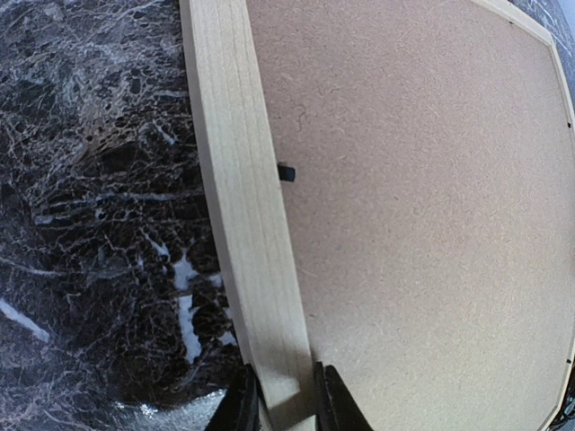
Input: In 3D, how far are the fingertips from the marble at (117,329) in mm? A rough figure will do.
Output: around 60 millimeters
